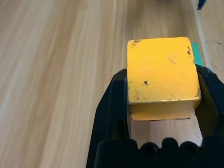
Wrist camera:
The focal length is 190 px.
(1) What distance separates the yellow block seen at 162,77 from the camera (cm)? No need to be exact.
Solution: 11 cm
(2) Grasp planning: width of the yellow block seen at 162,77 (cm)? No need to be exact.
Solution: 4 cm
